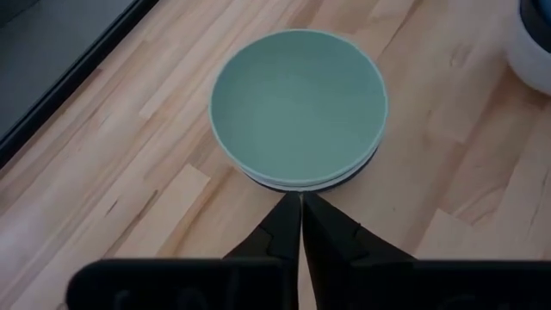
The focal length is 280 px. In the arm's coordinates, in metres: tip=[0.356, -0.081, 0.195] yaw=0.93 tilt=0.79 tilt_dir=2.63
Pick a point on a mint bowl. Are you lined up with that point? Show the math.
Mint bowl: at (296, 103)
Going straight down, the gripper lands at: (312, 256)
Offset right in the image ≈ -0.007 m
Offset up in the image ≈ 0.140 m
Image right, in the arm's axes = (cos(yaw), sin(yaw)) = (cos(0.93), sin(0.93)) = (0.598, 0.802)
Image up, in the arm's axes = (-sin(yaw), cos(yaw)) = (-0.802, 0.598)
Move = offset right × image right + offset up × image up = -0.007 × (0.598, 0.802) + 0.140 × (-0.802, 0.598) = (-0.116, 0.078) m
Target = tip + move = (0.356, -0.081) + (-0.116, 0.078) = (0.240, -0.003) m
Distance to move = √((-0.116)² + 0.078²) = 0.140 m
Lined up (within 0.02 m)? 0.140 ≥ 0.02, so no
